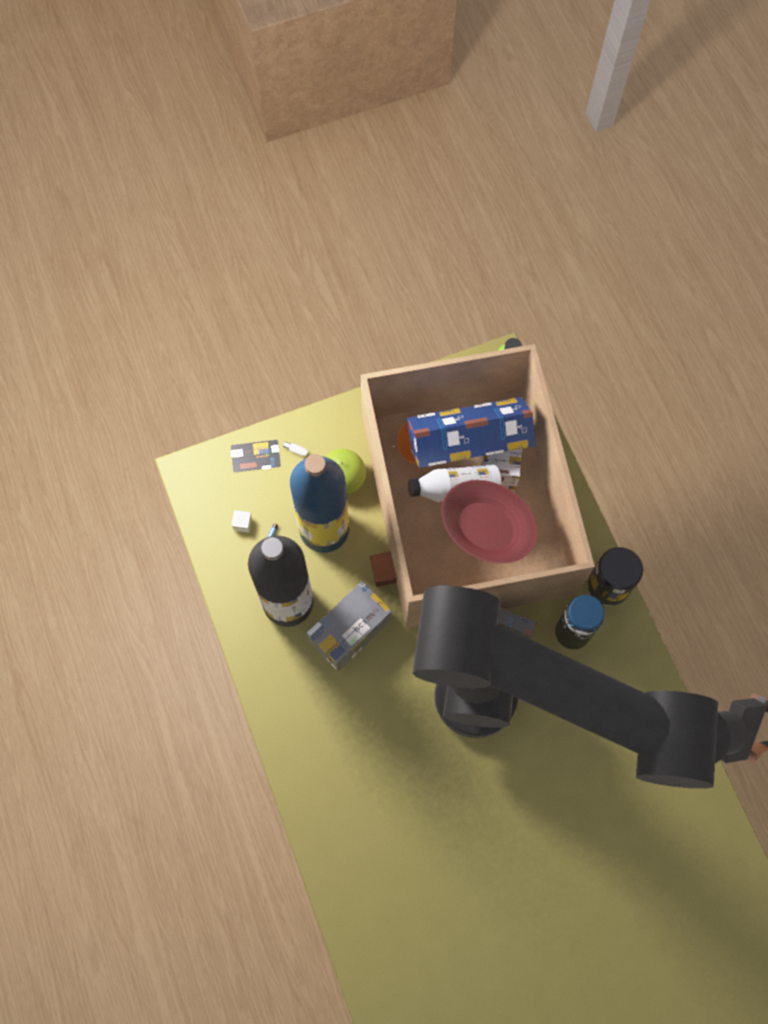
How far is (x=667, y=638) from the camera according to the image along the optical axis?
279.6 centimetres

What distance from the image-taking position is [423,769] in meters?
1.871

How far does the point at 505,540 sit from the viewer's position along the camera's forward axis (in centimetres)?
185.7

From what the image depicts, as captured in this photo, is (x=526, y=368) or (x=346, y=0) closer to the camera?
(x=526, y=368)

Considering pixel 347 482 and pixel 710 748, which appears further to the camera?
pixel 347 482

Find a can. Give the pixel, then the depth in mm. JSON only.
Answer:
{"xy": [615, 576], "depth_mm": 1866}

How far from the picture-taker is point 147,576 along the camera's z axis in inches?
111.90

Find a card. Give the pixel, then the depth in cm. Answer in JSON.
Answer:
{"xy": [255, 456], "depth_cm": 205.0}

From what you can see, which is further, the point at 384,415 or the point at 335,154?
the point at 335,154

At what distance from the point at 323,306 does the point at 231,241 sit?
327mm

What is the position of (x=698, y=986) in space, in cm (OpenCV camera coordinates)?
(48.5, 73.1, 176.4)

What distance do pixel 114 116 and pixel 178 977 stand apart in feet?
7.616

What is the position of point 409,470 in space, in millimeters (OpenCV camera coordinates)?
(45, -74, 2040)

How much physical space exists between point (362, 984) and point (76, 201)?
230.2 centimetres

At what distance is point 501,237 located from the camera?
316.8 centimetres

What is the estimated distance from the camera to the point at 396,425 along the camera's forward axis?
206.9 centimetres

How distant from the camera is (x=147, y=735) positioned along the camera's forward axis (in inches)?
106.82

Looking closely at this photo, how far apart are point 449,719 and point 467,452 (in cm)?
44.2

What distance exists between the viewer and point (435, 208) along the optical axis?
125.90 inches
